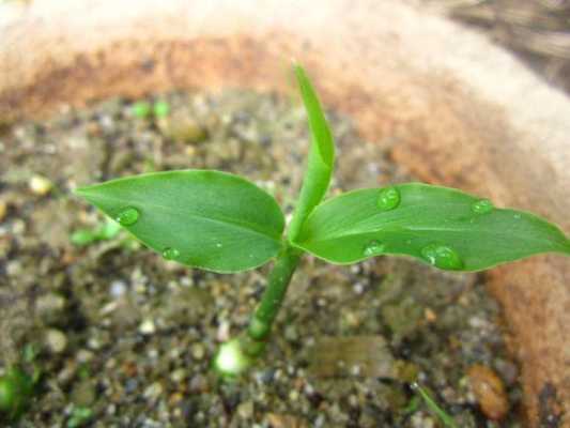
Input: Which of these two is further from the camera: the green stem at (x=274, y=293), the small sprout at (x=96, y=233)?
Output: small sprout
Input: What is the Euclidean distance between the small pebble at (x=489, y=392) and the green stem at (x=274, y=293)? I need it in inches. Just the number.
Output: 2
